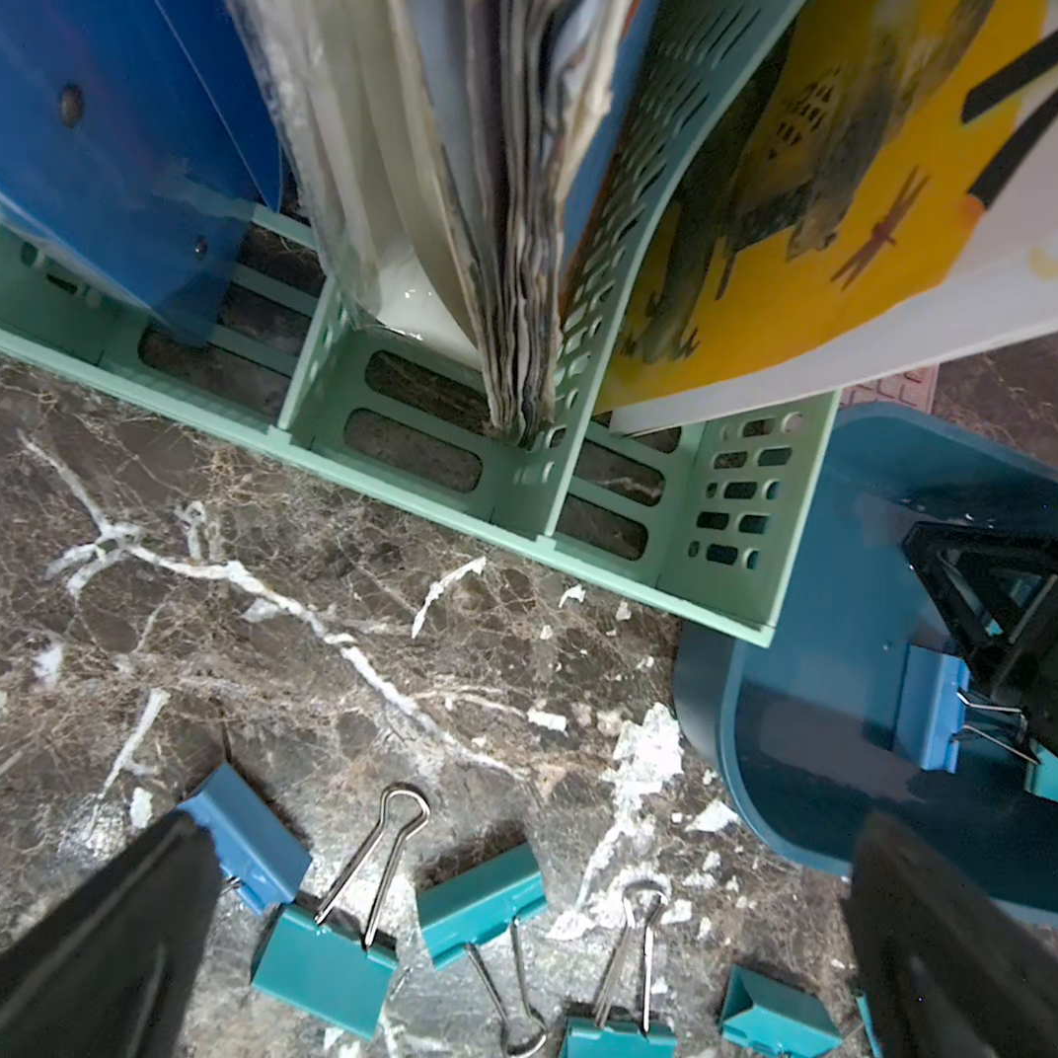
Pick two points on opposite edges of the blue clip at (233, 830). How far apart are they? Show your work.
Actual size ≈ 5.1 cm
Endpoints: (198, 790), (294, 899)
Size in pixels = √((294 − 198)² + (899 − 790)²) = 145 px
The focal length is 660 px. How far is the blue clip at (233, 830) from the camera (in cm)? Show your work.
Depth = focal length × actual size ÷ size in pixels = 660 × 5.1 ÷ 145 = 23.2 cm
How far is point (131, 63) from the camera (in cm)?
15.4
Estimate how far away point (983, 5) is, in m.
0.123
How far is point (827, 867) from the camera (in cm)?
24.1
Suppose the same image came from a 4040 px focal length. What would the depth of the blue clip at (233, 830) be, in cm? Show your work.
Depth = focal length × actual size ÷ size in pixels = 4040 × 5.1 ÷ 145 = 142.1 cm
